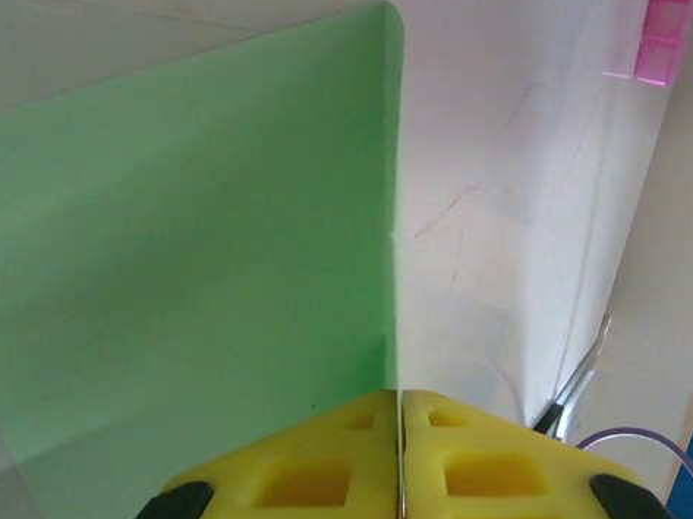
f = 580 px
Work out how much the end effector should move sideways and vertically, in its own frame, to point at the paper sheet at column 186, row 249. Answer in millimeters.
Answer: 38 mm to the left; 20 mm up
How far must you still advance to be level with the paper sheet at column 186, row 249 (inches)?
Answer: about 0.8 in
